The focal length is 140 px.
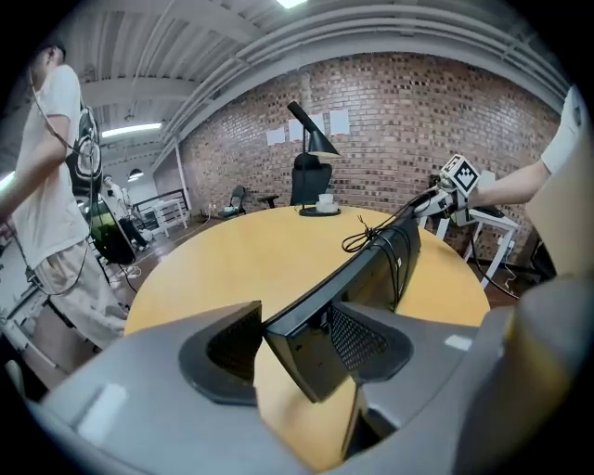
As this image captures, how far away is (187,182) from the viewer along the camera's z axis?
357.4 centimetres

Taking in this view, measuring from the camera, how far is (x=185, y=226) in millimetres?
3090

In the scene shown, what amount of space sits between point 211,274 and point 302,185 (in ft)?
4.37

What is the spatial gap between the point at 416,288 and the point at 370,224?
342 millimetres

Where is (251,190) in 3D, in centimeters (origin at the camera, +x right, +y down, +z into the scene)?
(-83.3, -82.4, 243.7)

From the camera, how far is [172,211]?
327.8 cm

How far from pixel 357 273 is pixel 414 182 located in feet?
5.84

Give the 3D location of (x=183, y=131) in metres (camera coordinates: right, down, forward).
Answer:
(-3.213, -2.967, 2.763)

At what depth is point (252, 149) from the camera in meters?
2.05

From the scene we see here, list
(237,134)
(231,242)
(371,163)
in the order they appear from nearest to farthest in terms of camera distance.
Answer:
(231,242) → (371,163) → (237,134)

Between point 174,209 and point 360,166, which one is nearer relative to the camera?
point 360,166

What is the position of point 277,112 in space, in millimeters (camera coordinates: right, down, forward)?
(-276, -1742, 1600)

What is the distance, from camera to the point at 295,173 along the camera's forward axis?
1499 millimetres

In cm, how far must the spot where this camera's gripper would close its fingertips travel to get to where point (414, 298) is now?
24.7

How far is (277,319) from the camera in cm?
9.2

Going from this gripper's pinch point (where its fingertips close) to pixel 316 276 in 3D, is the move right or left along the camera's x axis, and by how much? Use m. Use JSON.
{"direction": "right", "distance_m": 0.037}

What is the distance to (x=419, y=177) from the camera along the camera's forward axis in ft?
3.85

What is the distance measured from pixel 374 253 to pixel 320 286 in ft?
0.21

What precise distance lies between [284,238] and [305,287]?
234 mm

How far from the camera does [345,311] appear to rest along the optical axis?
0.259 ft

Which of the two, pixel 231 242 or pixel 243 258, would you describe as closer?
pixel 243 258

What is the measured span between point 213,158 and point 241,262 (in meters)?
3.29

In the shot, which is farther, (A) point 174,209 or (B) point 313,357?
(A) point 174,209

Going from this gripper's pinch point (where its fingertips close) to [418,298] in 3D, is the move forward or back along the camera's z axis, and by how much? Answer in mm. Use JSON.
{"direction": "forward", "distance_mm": 95}

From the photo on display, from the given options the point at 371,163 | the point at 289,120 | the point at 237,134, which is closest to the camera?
the point at 371,163

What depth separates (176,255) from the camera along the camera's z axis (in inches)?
16.78

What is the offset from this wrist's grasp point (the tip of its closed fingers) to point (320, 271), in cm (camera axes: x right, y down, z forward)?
(4.8, 3.0, 20.6)
